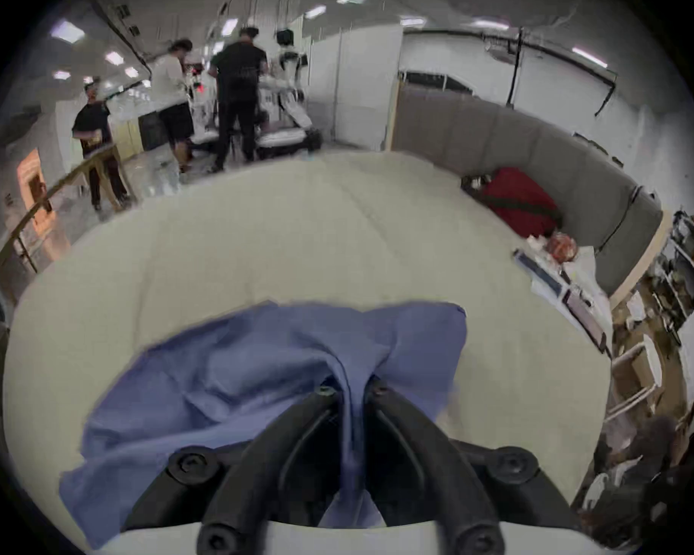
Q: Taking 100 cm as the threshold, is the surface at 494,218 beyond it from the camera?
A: No.
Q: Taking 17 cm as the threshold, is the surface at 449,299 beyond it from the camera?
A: Yes.
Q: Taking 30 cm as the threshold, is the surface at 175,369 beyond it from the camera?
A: No.
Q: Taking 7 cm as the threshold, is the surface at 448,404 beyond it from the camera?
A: Yes.
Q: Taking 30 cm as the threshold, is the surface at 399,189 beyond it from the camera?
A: Yes.
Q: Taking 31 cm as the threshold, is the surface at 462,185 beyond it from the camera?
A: Yes.
